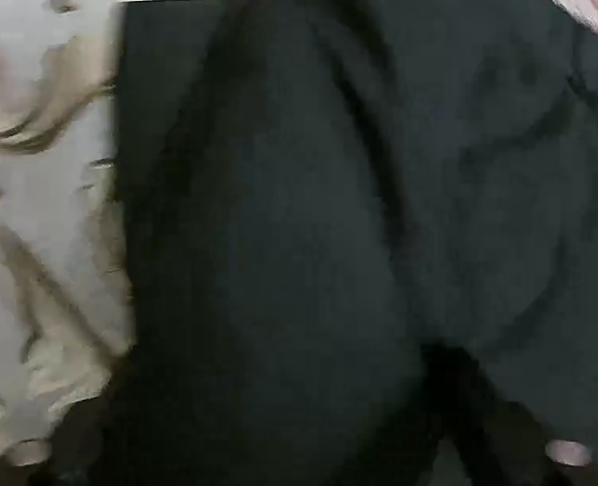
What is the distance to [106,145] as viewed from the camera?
12.4 cm

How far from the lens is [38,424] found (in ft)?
0.322

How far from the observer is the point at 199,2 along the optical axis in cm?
13.9

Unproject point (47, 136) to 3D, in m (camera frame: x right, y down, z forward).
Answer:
(-0.066, -0.028, 0.115)

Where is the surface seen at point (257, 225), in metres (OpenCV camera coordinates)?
(-0.009, -0.004, 0.107)

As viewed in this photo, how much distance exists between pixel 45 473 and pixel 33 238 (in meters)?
0.060

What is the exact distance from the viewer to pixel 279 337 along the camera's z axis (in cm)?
10.2

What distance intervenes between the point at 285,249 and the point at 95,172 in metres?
0.055

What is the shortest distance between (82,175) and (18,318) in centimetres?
4.0

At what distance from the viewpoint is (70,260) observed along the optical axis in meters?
0.111

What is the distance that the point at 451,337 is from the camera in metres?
0.119

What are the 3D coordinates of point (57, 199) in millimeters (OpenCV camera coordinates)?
(-61, -10, 113)

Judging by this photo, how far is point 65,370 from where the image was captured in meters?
0.104

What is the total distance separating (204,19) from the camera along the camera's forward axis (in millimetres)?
137

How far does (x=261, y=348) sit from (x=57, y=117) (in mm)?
81

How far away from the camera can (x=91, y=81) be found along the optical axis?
12.5 cm

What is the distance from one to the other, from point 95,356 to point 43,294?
0.020 metres
